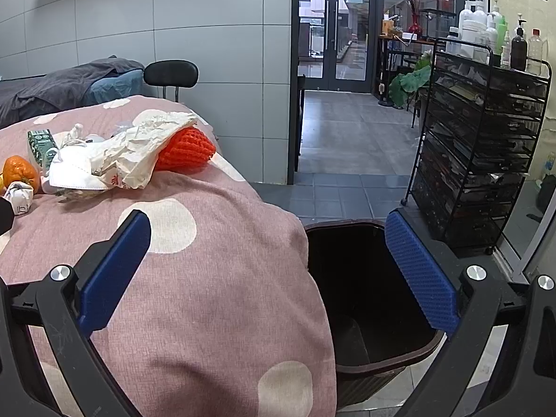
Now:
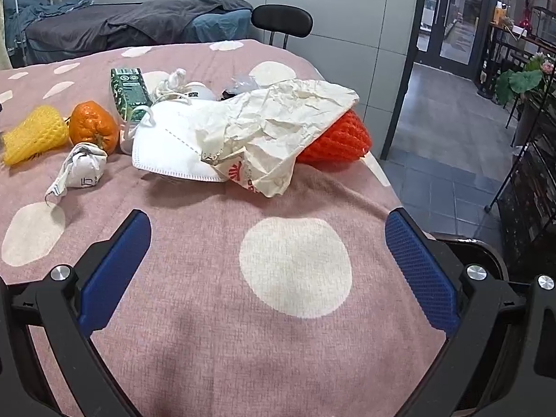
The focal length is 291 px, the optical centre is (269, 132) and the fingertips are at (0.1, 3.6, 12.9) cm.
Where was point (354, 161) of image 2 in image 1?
[204, 164]
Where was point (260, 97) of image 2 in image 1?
[133, 132]
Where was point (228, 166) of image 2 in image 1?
[110, 176]
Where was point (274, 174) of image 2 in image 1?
[135, 172]
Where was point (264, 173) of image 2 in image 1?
[127, 172]
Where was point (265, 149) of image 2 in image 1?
[128, 158]
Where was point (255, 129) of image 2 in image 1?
[121, 148]
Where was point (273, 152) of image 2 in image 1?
[133, 159]
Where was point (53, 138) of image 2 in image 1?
out of view
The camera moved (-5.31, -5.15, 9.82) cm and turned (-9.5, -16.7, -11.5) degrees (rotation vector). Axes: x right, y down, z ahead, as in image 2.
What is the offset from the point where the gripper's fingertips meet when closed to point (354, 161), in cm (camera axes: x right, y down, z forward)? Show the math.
Match in image 1: (204, 164)
Lens distortion: too large to triangulate
Estimated depth ≈ 26.5 cm
Right of the camera ≈ 8.0 cm
Down from the camera ≈ 2.7 cm
From the fingertips = (right, down, depth) - fingertips = (8.0, 2.7, 26.5) - (0.1, 3.6, 12.9) = (7.9, -0.9, 13.6) cm
If I closed now, would that point be between the fingertips? no
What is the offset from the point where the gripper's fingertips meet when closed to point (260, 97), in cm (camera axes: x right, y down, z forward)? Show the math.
Match in image 1: (133, 132)
Lens distortion: too large to triangulate
Estimated depth ≈ 25.2 cm
Right of the camera = (x - centre x) × depth / focal length = (260 - 269) × 25.2 / 291 = -0.8 cm
Down from the camera = (y - centre y) × depth / focal length = (97 - 132) × 25.2 / 291 = -3.0 cm
From the fingertips = (right, down, depth) - fingertips = (-0.8, -3.0, 25.2) - (0.1, 3.6, 12.9) = (-0.9, -6.6, 12.3) cm
If I closed now, would that point be between the fingertips? no
